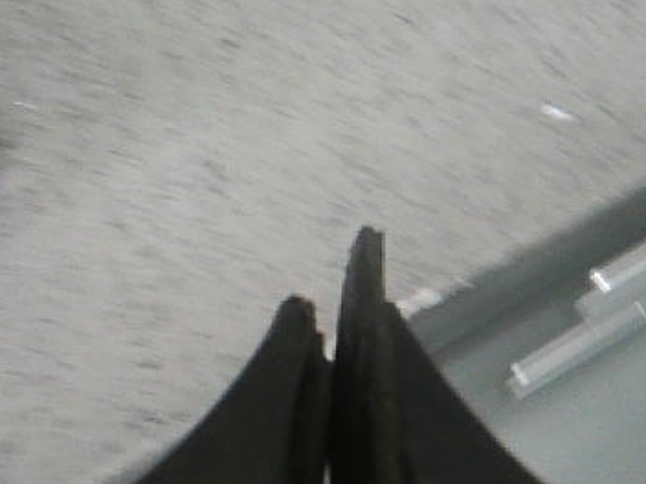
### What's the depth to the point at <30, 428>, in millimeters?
239 millimeters

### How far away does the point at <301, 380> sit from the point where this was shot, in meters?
0.101 meters

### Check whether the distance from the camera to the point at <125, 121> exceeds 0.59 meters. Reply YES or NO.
NO

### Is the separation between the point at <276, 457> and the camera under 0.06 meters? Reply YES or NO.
NO

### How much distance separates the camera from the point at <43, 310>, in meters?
0.249 meters

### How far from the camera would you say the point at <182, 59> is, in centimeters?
27.5 centimeters

